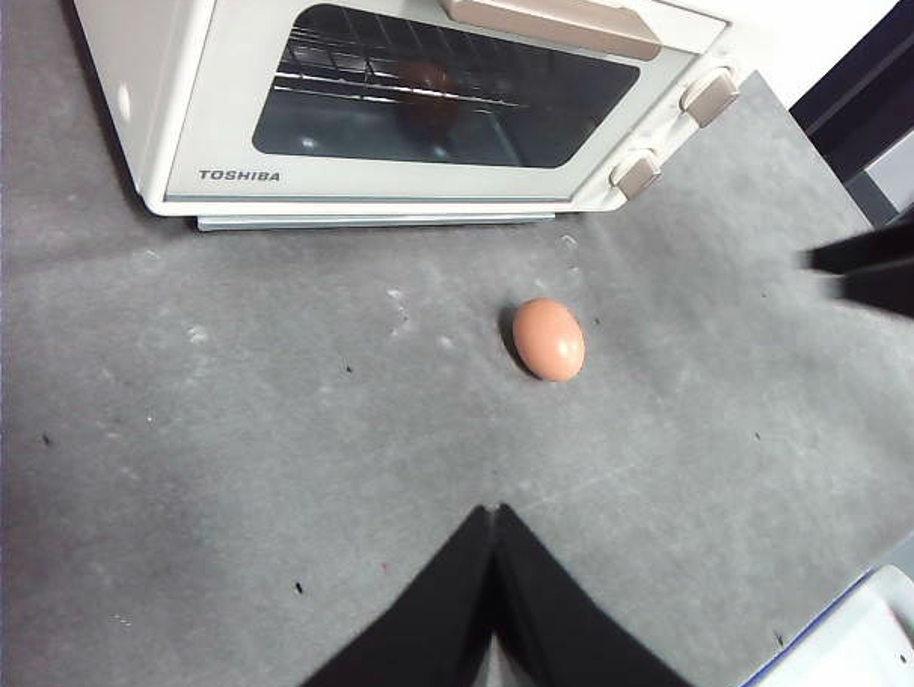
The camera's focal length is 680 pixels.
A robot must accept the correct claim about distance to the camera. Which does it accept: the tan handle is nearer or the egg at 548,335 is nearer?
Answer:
the tan handle is nearer
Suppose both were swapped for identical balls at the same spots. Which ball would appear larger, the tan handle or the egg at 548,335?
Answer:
the tan handle
